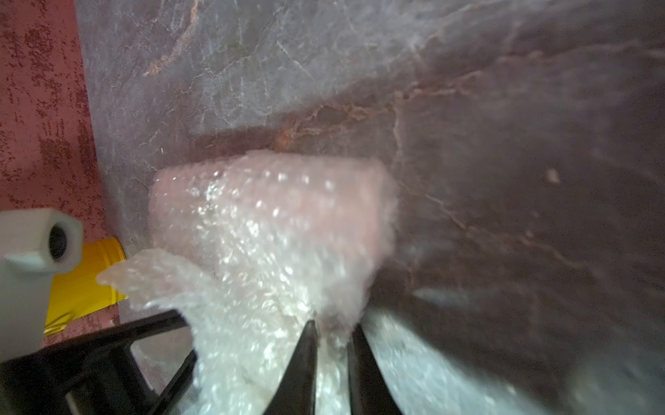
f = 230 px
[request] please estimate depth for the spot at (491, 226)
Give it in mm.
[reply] 77mm.
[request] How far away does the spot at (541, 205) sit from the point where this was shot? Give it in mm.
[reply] 69mm.
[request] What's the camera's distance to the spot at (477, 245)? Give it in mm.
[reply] 80mm.
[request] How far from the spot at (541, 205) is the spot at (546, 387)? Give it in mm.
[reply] 55mm.
